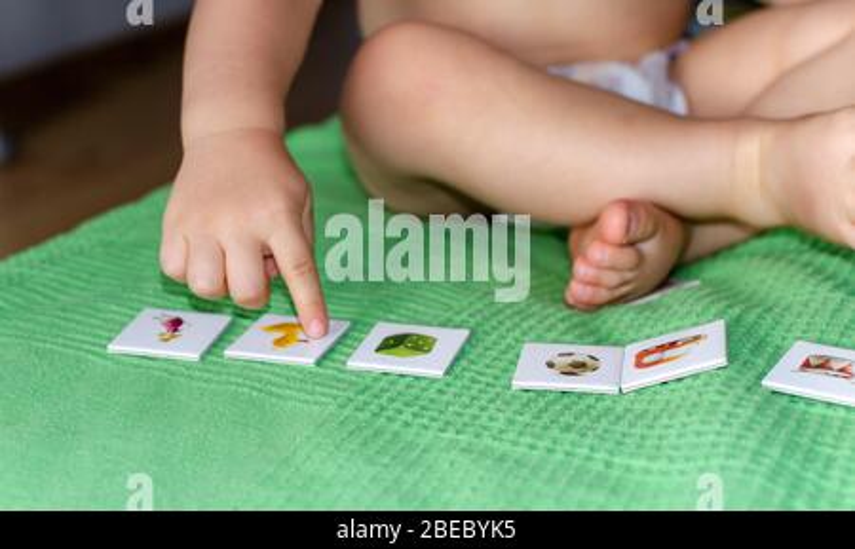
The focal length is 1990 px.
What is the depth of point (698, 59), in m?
1.10
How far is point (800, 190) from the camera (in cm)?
89.0
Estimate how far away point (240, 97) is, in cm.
91.8
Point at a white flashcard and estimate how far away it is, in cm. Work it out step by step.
Pixel: (409, 350)
Edges: (350, 358), (462, 344)
Apparent size = sqrt((462 - 350)^2 + (358 - 344)^2) = 113 px
True size: about 5.0 cm
Distance from the camera = focal length * true size / apparent size = 1990 * 5.0 / 113 = 88.1 cm
